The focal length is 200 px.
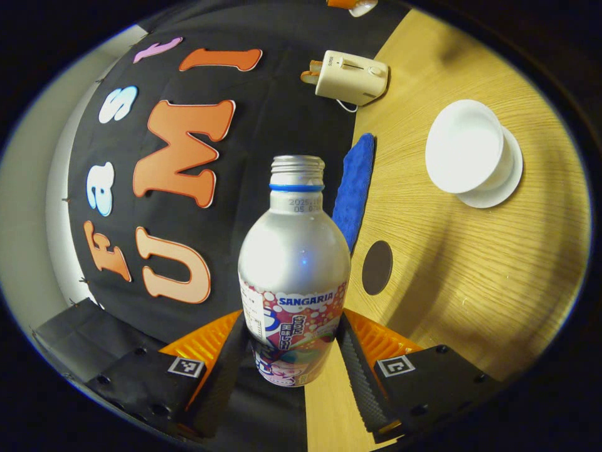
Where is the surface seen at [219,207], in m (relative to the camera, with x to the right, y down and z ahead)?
(-0.221, -0.058, 0.515)

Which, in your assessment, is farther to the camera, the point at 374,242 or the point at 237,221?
the point at 237,221

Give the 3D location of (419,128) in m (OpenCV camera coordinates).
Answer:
(0.180, -0.165, 0.229)

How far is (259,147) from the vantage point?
0.503m

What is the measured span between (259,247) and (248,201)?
0.457 m

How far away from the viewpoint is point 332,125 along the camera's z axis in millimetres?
527

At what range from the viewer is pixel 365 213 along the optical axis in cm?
38.9

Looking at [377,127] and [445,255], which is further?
[377,127]

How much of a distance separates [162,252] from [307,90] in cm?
73.6

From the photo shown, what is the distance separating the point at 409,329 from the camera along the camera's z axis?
175mm

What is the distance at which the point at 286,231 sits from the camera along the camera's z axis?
0.298 feet

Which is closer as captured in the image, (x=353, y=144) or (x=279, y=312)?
(x=279, y=312)

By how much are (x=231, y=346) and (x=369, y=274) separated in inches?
10.87

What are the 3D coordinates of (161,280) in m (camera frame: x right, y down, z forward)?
(-0.485, 0.216, 0.555)

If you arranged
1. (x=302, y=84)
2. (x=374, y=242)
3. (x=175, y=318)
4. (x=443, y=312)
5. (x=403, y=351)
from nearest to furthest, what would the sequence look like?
(x=403, y=351)
(x=443, y=312)
(x=374, y=242)
(x=302, y=84)
(x=175, y=318)

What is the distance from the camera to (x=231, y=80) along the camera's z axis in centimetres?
43.2

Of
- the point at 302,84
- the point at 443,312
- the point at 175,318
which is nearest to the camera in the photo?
the point at 443,312

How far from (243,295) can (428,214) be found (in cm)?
21.7

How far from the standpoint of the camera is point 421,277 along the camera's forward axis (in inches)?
7.52

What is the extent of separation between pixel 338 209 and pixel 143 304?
842 mm

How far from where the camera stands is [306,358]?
100 millimetres

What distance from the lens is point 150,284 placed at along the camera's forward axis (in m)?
0.555

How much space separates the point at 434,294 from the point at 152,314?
3.004ft
